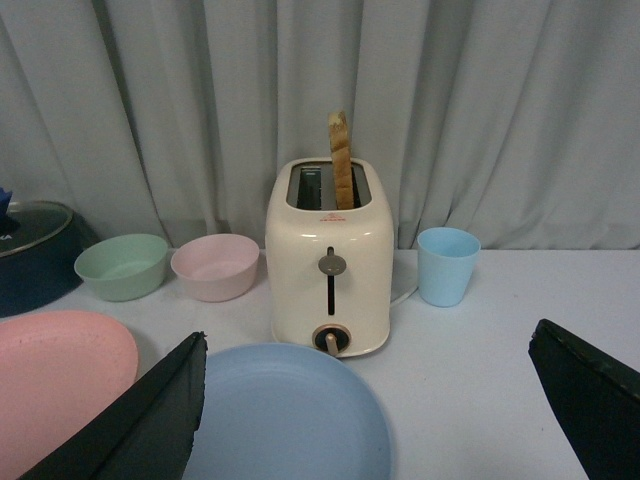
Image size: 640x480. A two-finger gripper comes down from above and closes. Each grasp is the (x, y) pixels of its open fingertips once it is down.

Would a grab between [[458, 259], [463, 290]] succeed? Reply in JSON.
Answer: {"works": true}

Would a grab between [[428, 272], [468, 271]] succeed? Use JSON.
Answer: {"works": false, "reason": "too_narrow"}

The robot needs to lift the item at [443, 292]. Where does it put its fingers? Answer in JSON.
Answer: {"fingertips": [[413, 272], [483, 271]]}

